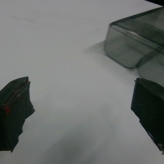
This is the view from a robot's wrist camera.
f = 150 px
**Question:** Estimate the camera's range to the surface at (92, 73). Report lengths in millimetres. No need to be exact.
**Answer:** 203 millimetres from the camera.

**Question:** Is the surface at (108, 96) out past 340 millimetres from the camera? Return a boolean.
**Answer:** False

**Question:** I'd like to know which is nearer the camera: the surface at (157, 89) or the surface at (81, 58).
**Answer:** Looks like the surface at (157, 89).

